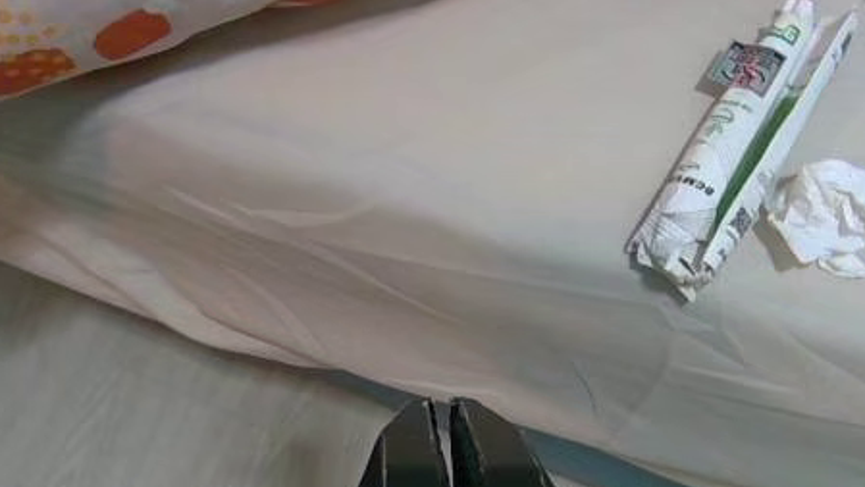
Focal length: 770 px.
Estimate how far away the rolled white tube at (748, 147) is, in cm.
29.0
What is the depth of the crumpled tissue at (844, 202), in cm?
29.6
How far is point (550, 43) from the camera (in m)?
0.332
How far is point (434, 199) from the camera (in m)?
0.321
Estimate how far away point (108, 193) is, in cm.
41.3
